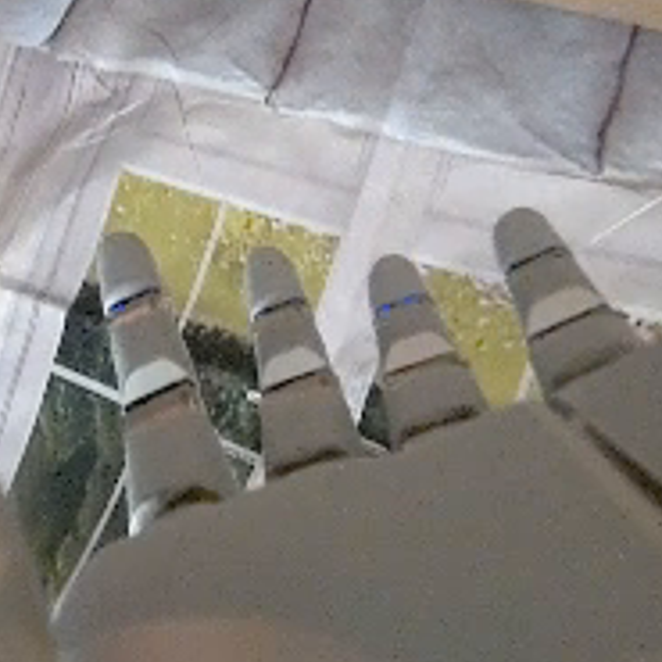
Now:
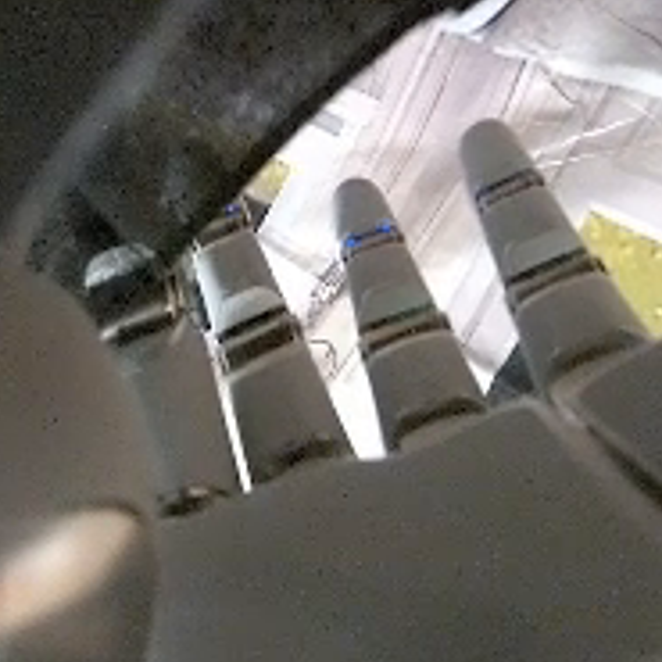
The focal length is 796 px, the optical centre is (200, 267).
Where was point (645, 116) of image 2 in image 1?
[154, 93]
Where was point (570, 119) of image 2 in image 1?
[109, 104]
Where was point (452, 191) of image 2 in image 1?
[35, 174]
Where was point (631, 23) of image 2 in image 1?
[144, 25]
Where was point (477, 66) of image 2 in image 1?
[45, 72]
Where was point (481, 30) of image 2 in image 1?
[46, 42]
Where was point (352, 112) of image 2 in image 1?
out of view
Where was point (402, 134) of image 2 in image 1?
out of view
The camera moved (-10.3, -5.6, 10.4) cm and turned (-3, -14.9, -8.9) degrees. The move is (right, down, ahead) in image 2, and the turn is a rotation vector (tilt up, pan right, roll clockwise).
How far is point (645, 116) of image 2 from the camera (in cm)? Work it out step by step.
Same point in image 1: (154, 93)
Lens distortion: small, but non-square pixels can throw off triangulation
Depth ≈ 40.8 cm
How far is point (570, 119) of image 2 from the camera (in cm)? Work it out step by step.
Same point in image 1: (109, 104)
Lens distortion: small, but non-square pixels can throw off triangulation
Depth ≈ 43.1 cm
